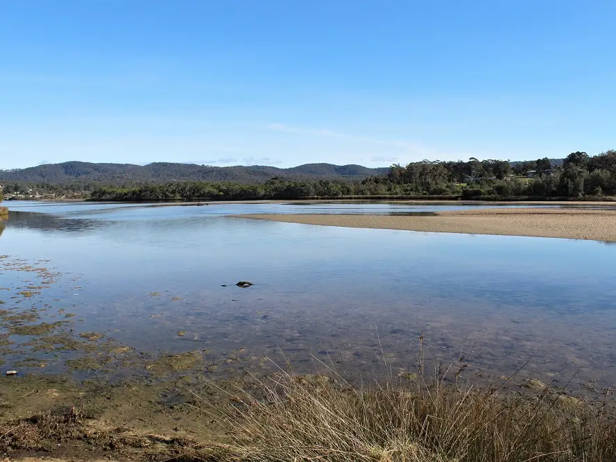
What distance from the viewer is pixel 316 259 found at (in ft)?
62.8

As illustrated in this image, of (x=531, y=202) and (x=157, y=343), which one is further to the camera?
(x=531, y=202)

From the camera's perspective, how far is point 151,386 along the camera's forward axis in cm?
659

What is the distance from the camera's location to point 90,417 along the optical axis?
5.52 metres

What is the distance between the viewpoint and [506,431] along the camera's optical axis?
12.8 ft

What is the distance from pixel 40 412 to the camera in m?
5.61

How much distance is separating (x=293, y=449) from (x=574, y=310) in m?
9.07

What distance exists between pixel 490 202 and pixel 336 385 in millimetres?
76358

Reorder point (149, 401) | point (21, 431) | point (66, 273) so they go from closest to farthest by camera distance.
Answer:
1. point (21, 431)
2. point (149, 401)
3. point (66, 273)

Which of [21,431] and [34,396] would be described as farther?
[34,396]

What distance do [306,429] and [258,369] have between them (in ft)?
11.4

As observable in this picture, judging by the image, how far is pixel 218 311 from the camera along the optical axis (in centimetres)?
1090

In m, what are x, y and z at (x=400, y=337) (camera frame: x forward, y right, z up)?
(8.90, 1.59, -1.83)

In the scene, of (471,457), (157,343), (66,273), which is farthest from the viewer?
(66,273)

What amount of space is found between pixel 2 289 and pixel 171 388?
9264mm

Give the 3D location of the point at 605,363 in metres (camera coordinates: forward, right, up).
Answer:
(7.45, 4.26, -1.90)

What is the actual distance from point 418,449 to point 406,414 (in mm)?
476

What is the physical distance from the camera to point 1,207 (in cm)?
5678

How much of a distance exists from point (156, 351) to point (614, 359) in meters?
6.90

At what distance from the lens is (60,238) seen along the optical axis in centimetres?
2903

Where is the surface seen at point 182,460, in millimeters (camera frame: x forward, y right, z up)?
(4416, -1076, -1959)

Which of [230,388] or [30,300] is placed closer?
[230,388]

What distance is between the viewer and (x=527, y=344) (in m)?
8.43
